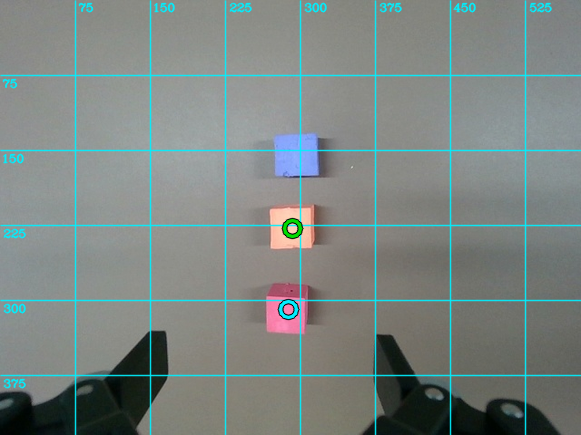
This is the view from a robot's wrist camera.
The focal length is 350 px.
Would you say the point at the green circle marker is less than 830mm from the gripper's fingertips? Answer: Yes.
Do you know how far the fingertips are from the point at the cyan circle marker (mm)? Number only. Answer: 383
